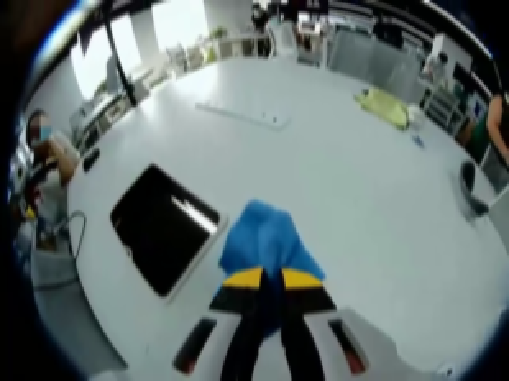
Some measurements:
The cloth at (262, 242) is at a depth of 0.114 m.
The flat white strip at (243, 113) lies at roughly 0.384 m from the camera.
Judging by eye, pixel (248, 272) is 0.100 m from the camera.
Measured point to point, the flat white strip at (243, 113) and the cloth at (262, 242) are 0.360 m apart.
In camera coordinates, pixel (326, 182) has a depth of 0.263 m.
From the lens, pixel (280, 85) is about 0.486 m away.
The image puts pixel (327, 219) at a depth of 0.228 m.
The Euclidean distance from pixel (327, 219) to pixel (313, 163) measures 0.108 m.
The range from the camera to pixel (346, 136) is 0.329 m.
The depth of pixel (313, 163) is 0.286 m.
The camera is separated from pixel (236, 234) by 0.125 m.
